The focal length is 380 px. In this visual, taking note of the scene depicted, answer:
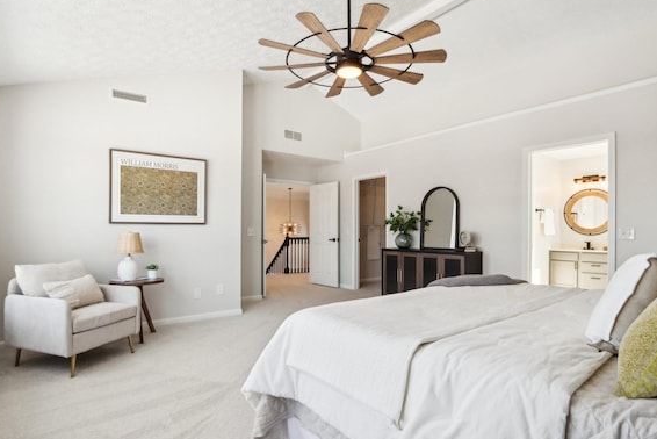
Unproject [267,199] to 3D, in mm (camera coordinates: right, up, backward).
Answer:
(-1974, 647, -12145)

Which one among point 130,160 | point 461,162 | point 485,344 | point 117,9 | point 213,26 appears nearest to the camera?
point 485,344

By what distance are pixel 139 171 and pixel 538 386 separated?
431cm

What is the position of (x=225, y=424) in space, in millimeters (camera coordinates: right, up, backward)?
(-601, -1197, -2155)

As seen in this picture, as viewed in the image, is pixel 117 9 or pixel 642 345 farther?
pixel 117 9

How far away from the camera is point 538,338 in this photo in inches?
54.5

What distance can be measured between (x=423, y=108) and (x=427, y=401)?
5539mm

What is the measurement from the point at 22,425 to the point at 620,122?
214 inches

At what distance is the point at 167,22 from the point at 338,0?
1.50 meters

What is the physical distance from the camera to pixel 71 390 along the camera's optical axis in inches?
101

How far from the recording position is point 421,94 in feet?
19.6

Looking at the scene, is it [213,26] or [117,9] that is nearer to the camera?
[117,9]

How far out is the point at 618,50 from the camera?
163 inches

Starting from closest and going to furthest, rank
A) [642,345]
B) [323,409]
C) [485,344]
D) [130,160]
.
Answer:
[642,345]
[485,344]
[323,409]
[130,160]

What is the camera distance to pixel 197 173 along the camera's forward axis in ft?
15.2

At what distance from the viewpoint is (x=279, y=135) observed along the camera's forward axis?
6.15 metres

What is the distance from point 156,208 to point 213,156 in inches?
37.9

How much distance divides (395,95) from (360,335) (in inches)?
212

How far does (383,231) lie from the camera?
8.25m

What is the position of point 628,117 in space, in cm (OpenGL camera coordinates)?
(296, 100, -381)

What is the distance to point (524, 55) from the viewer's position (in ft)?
15.5

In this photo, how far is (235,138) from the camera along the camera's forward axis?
4.94m

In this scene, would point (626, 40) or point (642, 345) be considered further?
point (626, 40)
